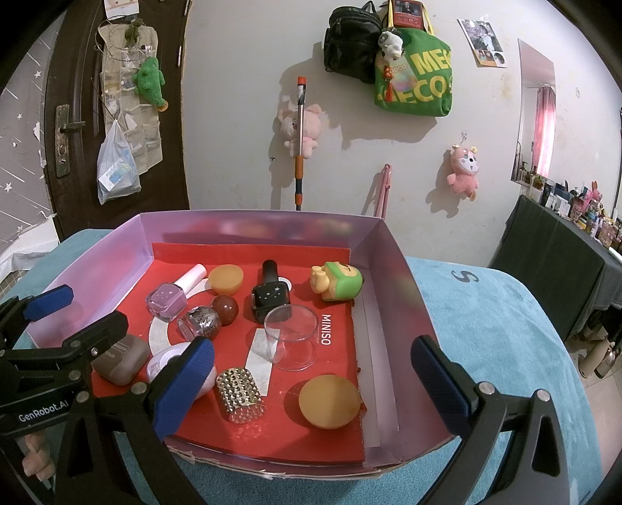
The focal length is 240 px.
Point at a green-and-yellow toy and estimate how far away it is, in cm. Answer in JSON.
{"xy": [338, 281], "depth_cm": 20.6}
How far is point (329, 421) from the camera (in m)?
0.118
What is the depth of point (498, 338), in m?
0.186
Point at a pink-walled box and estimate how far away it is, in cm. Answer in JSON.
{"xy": [402, 425], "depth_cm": 12.1}
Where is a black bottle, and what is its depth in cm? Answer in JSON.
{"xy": [268, 295], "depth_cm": 20.7}
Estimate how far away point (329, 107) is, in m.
0.865
